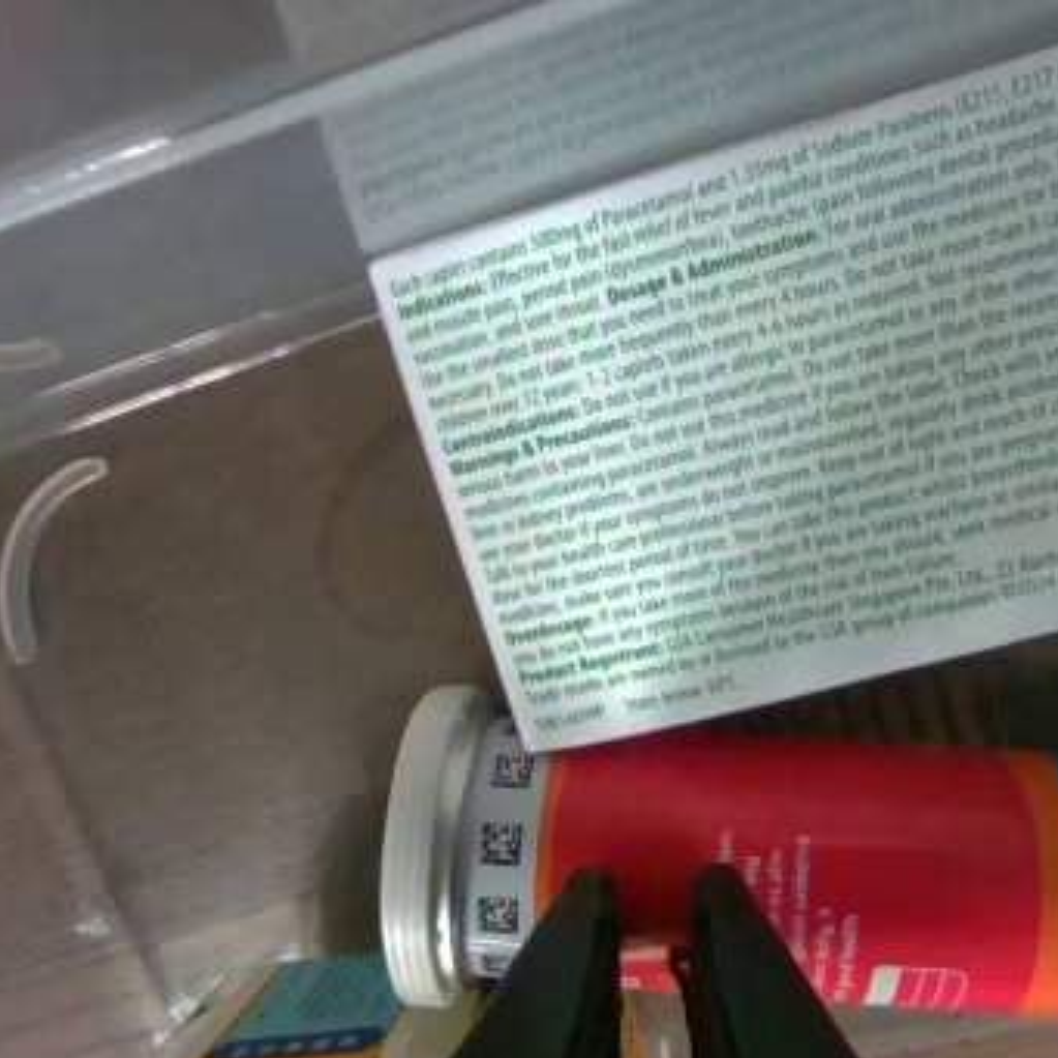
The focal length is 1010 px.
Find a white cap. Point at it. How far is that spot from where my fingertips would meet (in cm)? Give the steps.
Where the fingertips would meet: at (651, 916), depth ≈ 9.5 cm
White cap: at (451, 715), depth ≈ 10.4 cm
Ahead = object depth - fingertip depth = 10.4 - 9.5 = 0.9 cm
Right of the fingertips ≈ -2.1 cm
Down from the fingertips ≈ -1.8 cm
Total distance = √(ahead² + right² + down²) = √(0.9² + (-2.1)² + (-1.8)²) = 2.9 cm
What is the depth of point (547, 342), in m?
0.089
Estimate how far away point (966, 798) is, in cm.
10.0
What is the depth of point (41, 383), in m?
0.128
